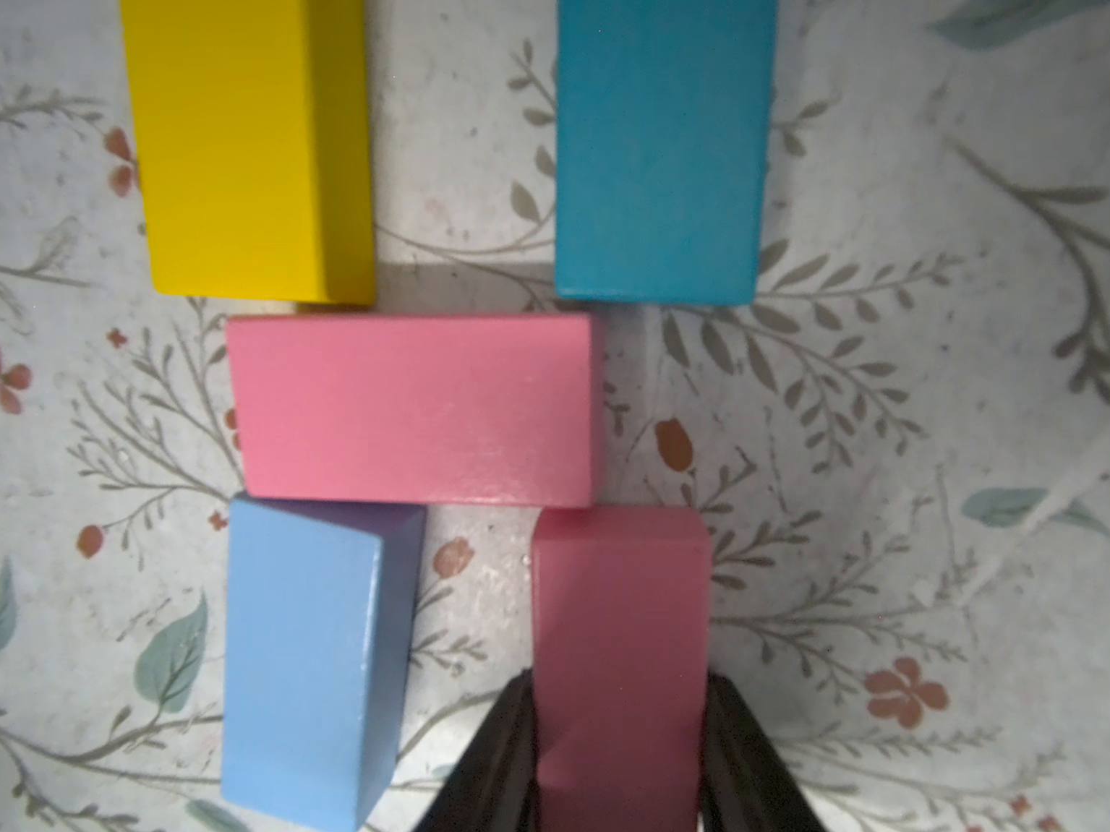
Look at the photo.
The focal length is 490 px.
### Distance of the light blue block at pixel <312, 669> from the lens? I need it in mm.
About 89 millimeters

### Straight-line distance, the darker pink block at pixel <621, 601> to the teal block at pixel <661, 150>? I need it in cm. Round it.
About 6 centimeters

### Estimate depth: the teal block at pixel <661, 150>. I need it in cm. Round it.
About 7 centimeters

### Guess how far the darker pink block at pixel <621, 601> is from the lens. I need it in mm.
About 81 millimeters

